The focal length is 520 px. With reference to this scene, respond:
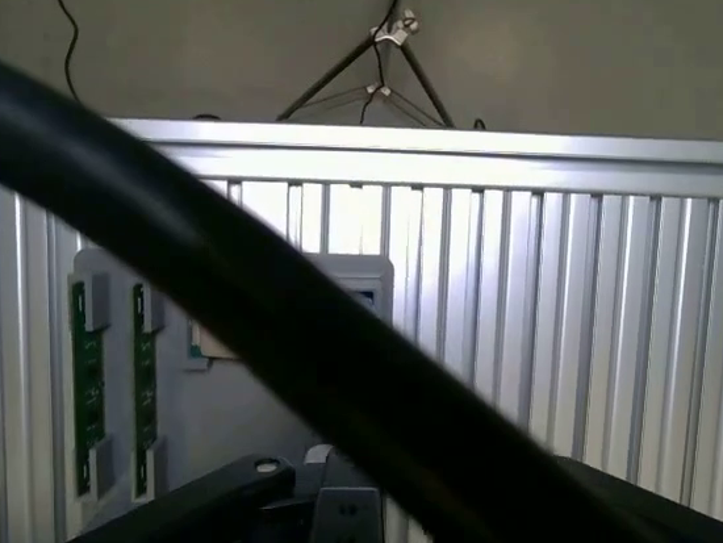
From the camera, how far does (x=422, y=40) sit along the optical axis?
3.933ft

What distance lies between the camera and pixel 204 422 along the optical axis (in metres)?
0.339

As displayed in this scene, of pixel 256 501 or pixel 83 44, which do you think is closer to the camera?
pixel 256 501

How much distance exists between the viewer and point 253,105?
3.877 ft

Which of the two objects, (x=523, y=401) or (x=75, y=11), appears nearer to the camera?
(x=523, y=401)

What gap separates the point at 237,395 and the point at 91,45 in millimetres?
1152

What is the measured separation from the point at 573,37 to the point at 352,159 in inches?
43.74

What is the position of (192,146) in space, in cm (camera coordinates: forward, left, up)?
(33.9, 11.1, 8.2)

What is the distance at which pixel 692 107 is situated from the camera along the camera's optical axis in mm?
1227

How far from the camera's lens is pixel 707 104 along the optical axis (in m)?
1.227

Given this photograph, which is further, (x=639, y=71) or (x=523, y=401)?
(x=639, y=71)

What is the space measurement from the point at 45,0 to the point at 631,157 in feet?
4.348

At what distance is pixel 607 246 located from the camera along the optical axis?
1.151ft

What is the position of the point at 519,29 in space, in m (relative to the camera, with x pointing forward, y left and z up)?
(1.207, -0.367, 0.561)

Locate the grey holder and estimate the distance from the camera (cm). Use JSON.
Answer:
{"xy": [241, 396], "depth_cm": 33.9}

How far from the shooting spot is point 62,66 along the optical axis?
116.8 centimetres

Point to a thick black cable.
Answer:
(266,317)

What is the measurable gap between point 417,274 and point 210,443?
0.582 ft

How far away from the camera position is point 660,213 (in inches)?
13.80
